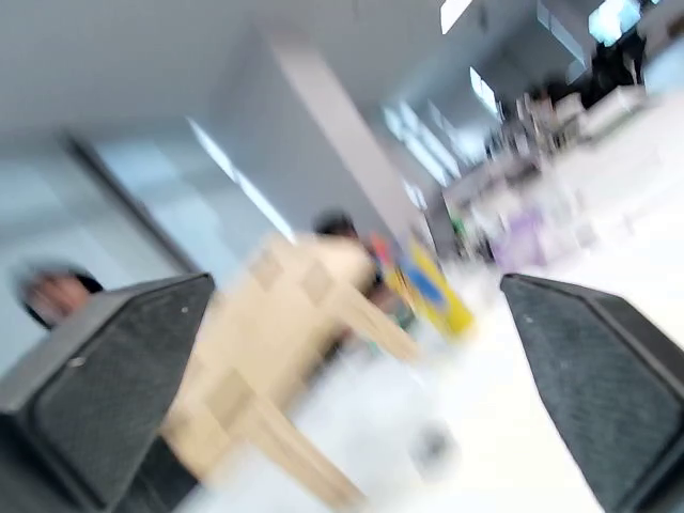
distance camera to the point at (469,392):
445 mm
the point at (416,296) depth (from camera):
562 mm
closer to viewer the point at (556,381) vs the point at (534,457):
the point at (556,381)
